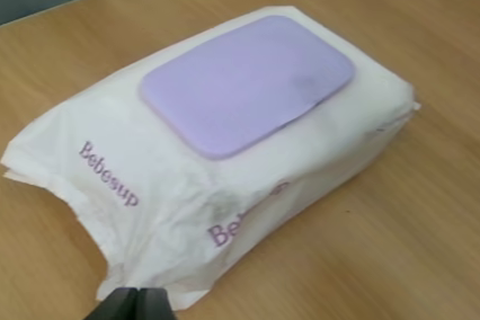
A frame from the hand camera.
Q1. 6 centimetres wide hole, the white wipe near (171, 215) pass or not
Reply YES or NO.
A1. NO

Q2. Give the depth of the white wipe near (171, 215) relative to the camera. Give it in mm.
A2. About 203 millimetres.

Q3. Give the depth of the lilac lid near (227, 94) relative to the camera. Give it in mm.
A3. Close to 231 millimetres.

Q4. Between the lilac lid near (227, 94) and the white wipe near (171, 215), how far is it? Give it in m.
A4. They're about 0.074 metres apart.

